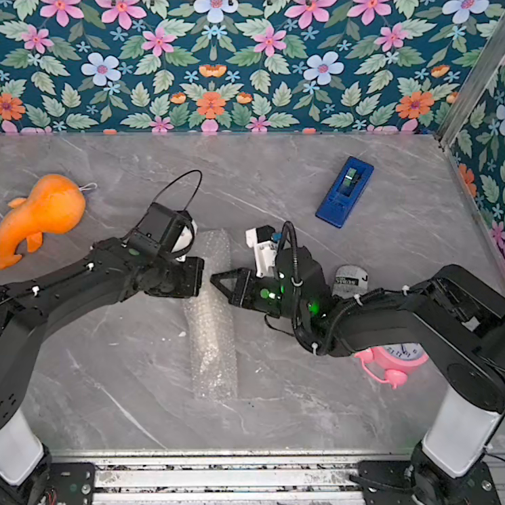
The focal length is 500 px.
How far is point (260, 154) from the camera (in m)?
1.192
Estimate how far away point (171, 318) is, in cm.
92.7
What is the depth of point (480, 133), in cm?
114.2
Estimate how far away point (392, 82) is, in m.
1.153
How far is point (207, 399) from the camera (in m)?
0.831
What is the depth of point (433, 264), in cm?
102.8
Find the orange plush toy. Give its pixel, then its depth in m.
(55, 204), 0.999 m
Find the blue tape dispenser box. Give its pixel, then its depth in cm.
(335, 209), 102.5 cm
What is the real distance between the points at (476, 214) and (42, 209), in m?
0.967
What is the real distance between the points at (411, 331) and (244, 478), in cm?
41.4
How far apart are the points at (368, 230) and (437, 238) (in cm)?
14.3
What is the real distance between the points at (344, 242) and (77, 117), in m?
0.687
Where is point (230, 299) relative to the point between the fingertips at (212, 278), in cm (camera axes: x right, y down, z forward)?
2.5, 1.8, -9.0
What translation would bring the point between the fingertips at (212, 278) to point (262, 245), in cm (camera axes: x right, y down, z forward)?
8.4, -6.8, -5.2
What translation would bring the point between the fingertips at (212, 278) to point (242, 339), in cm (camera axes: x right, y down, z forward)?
5.4, 10.9, -1.1
